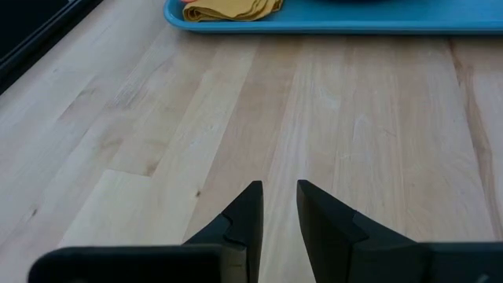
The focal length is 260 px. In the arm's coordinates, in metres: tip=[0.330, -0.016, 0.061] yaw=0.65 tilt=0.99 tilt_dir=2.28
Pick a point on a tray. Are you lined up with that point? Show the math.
Tray: pixel (341, 22)
Going straight down, the gripper lands at: (280, 238)
Offset right in the image ≈ 0.074 m
Offset up in the image ≈ 0.197 m
Image right, in the arm's axes = (cos(yaw), sin(yaw)) = (cos(0.65), sin(0.65)) = (0.796, 0.605)
Image up, in the arm's axes = (-sin(yaw), cos(yaw)) = (-0.605, 0.796)
Move = offset right × image right + offset up × image up = 0.074 × (0.796, 0.605) + 0.197 × (-0.605, 0.796) = (-0.060, 0.202) m
New position = tip + move = (0.330, -0.016) + (-0.060, 0.202) = (0.270, 0.186) m
Distance to move = √((-0.060)² + 0.202²) = 0.211 m
Lined up (within 0.02 m)? 0.211 ≥ 0.02, so no
